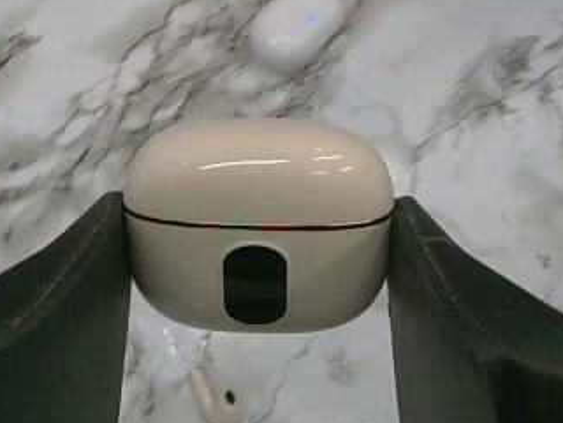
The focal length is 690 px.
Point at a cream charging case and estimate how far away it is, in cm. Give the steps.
Pixel: (257, 217)
Opposite edges: (129, 225), (387, 225)
Apparent size = 387 - 129 = 258 px
Real size ~ 4.9 cm
Depth = focal length * real size / apparent size = 690 * 4.9 / 258 = 13.1 cm
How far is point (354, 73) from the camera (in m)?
0.408
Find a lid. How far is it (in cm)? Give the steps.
Pixel: (233, 173)
Opposite edges: (127, 173), (387, 173)
Apparent size = 387 - 127 = 260 px
Real size ~ 5.0 cm
Depth = focal length * real size / apparent size = 690 * 5.0 / 260 = 13.3 cm
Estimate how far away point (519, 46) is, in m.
0.443
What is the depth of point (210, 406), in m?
0.305
